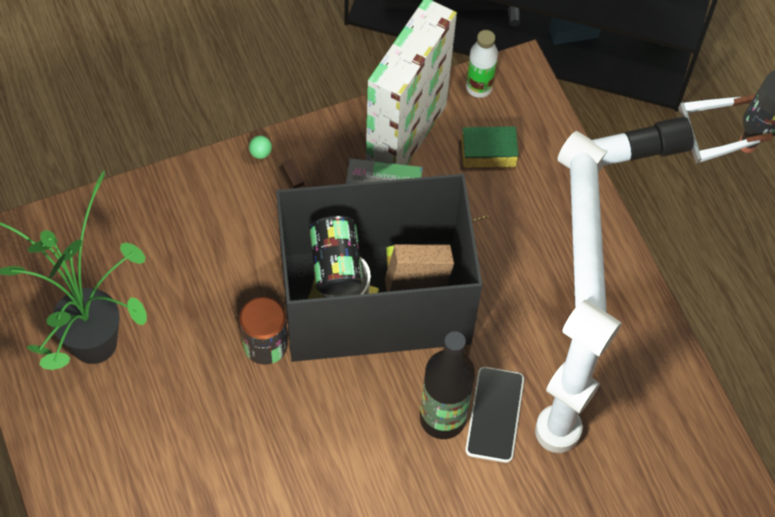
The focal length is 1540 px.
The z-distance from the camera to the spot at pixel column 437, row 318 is 2.45 metres.
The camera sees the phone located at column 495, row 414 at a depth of 2.49 metres.
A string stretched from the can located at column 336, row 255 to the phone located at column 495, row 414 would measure 0.37 metres.
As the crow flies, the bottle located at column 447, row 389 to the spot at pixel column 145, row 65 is 1.77 metres.
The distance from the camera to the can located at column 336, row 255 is 2.40 metres.
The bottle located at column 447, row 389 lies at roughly 2.30 metres from the camera.
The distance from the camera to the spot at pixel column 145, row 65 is 3.79 metres.
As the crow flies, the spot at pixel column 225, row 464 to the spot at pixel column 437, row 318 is 0.41 metres.
